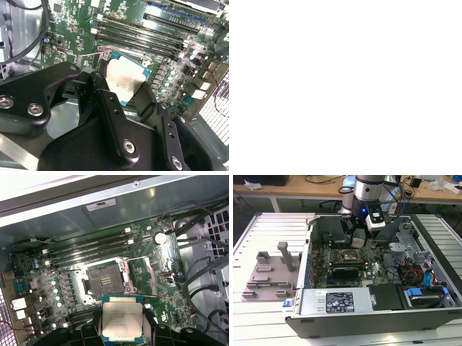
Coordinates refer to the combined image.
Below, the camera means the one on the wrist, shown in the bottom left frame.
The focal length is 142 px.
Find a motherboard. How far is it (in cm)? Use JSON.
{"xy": [166, 297], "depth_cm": 26.0}
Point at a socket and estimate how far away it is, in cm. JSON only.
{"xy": [105, 282], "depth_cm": 25.7}
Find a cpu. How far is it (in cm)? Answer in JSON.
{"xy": [121, 322], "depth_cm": 14.6}
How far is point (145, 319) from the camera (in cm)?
13.2
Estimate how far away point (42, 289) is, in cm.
26.4
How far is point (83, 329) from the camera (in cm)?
10.4
